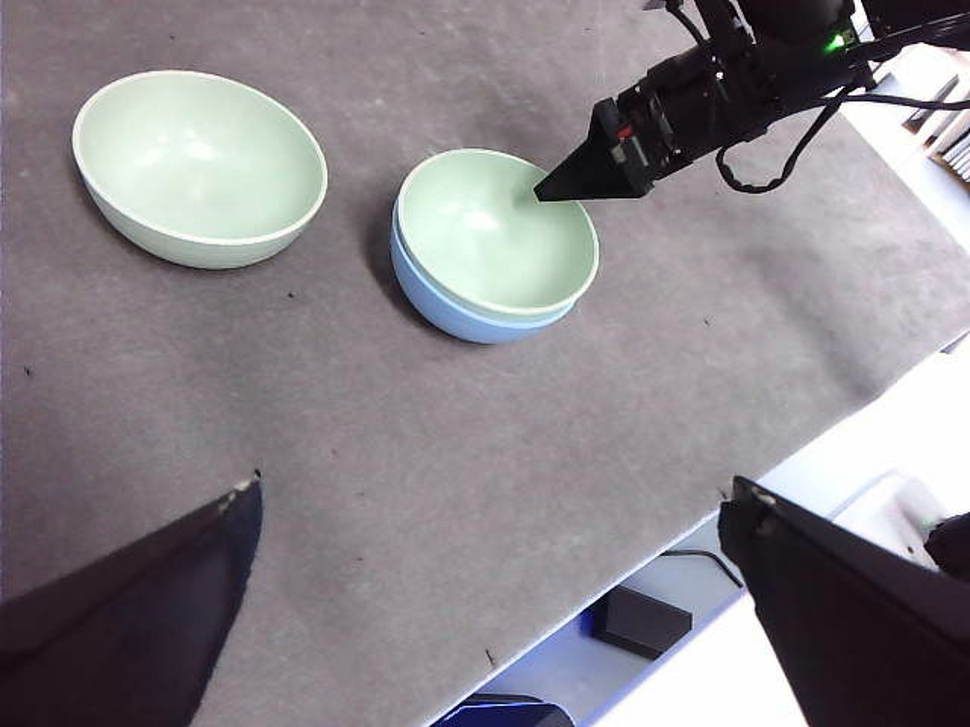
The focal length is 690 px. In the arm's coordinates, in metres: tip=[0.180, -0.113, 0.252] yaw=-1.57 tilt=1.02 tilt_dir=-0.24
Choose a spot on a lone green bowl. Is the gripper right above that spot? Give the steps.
Lone green bowl: pixel (197, 159)
Going straight down, the gripper lands at: (299, 714)
Error right in the image: about -0.121 m
Error up in the image: about 0.321 m
Image right, in the arm's axes = (cos(yaw), sin(yaw)) = (cos(-1.57), sin(-1.57)) = (0.001, -1.000)
Image up, in the arm's axes = (-sin(yaw), cos(yaw)) = (1.000, 0.001)
Move = error right * image right + error up * image up = -0.121 * (0.001, -1.000) + 0.321 * (1.000, 0.001) = (0.321, 0.121) m
Goal = tip + move = (0.180, -0.113) + (0.321, 0.121) = (0.501, 0.008) m
Length of the move = sqrt(0.321^2 + 0.121^2) = 0.343 m
Lined up (within 0.02 m)? 0.343 >= 0.02, so no
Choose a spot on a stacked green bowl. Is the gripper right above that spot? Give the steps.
Stacked green bowl: pixel (494, 235)
Going straight down, the gripper lands at: (299, 714)
Error right in the image: about 0.089 m
Error up in the image: about 0.328 m
Image right, in the arm's axes = (cos(yaw), sin(yaw)) = (cos(-1.57), sin(-1.57)) = (0.001, -1.000)
Image up, in the arm's axes = (-sin(yaw), cos(yaw)) = (1.000, 0.001)
Move = error right * image right + error up * image up = 0.089 * (0.001, -1.000) + 0.328 * (1.000, 0.001) = (0.328, -0.089) m
Goal = tip + move = (0.180, -0.113) + (0.328, -0.089) = (0.508, -0.202) m
Length of the move = sqrt(0.328^2 + (-0.089)^2) = 0.340 m
Lined up (within 0.02 m)? 0.340 >= 0.02, so no
